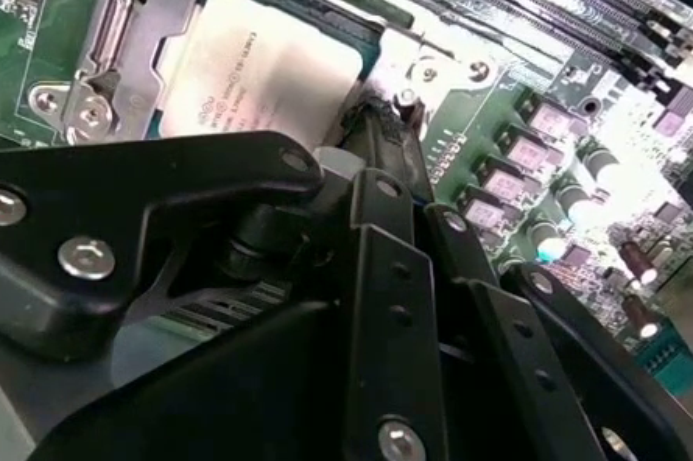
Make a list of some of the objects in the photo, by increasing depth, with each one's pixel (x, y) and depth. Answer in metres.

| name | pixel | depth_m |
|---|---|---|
| cylindrical capacitor | [601, 165] | 0.161 |
| cylindrical capacitor | [575, 203] | 0.165 |
| cylindrical capacitor | [545, 239] | 0.172 |
| cylindrical capacitor | [637, 262] | 0.177 |
| cylindrical capacitor | [640, 318] | 0.187 |

